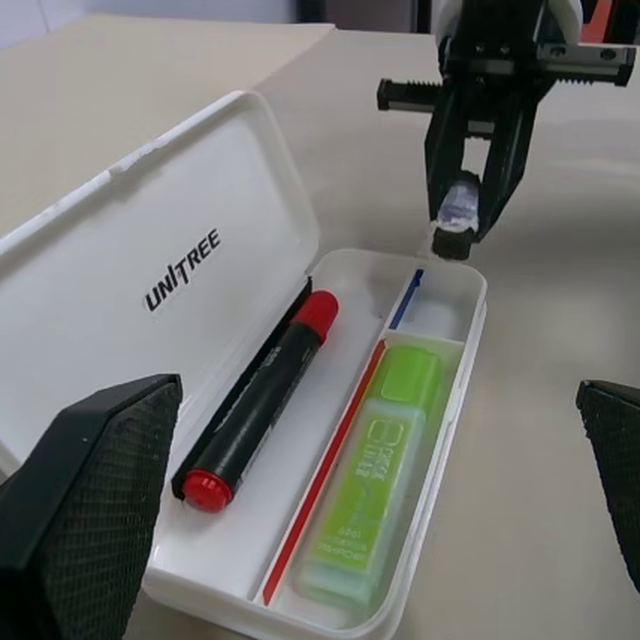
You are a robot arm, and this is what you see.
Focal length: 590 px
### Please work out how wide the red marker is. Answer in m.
0.017 m

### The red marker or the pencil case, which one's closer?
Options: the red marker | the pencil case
the pencil case

